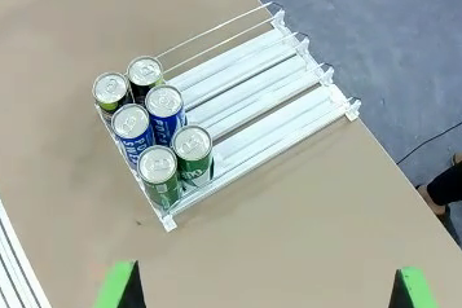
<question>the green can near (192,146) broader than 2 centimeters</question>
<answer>Yep.</answer>
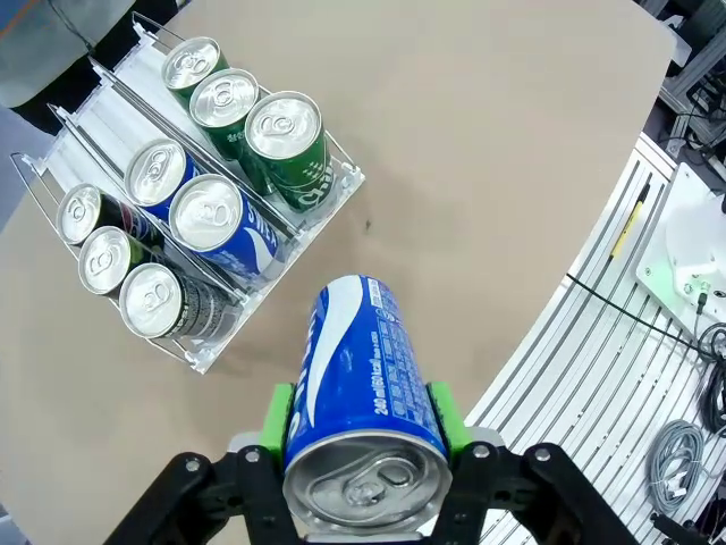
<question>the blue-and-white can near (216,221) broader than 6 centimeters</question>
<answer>Nope.</answer>
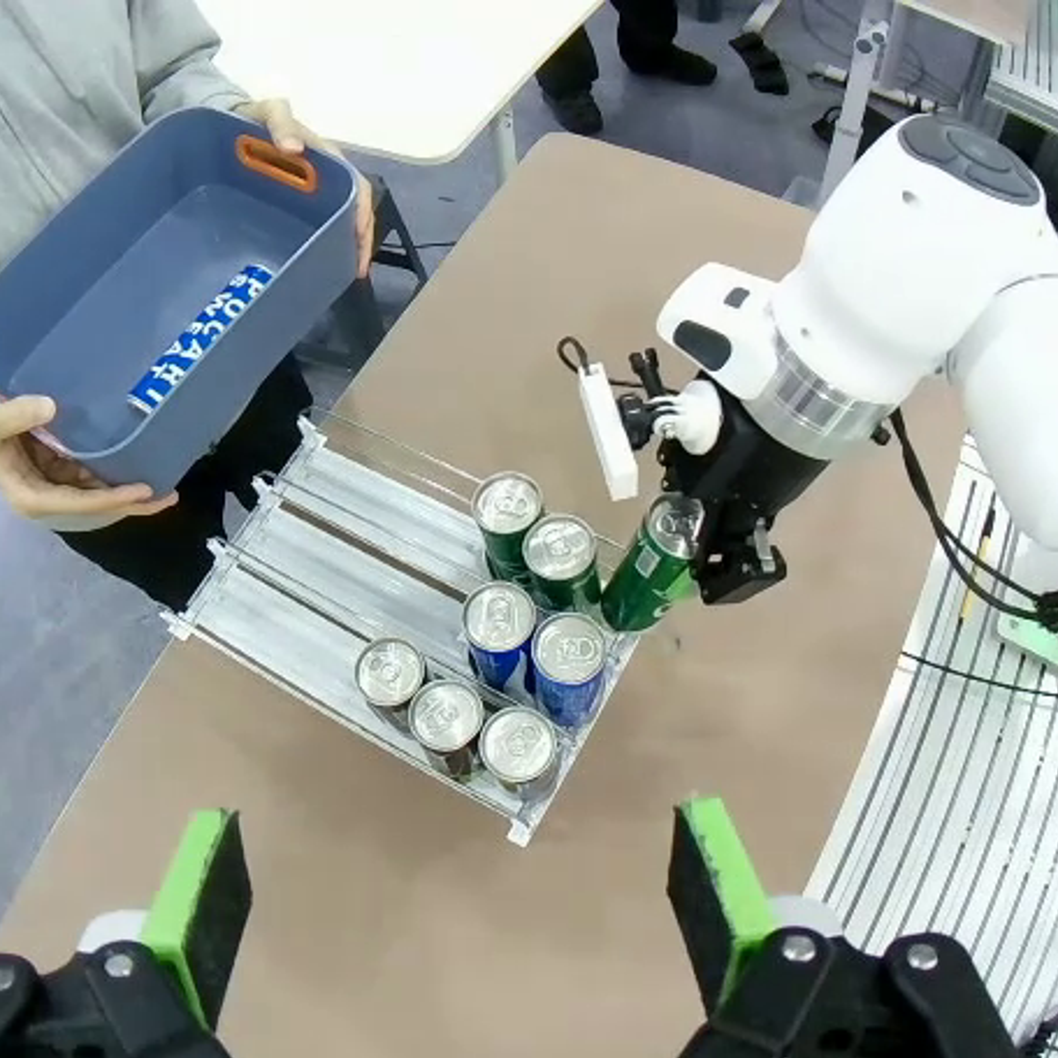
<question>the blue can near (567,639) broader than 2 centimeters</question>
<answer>Yep.</answer>
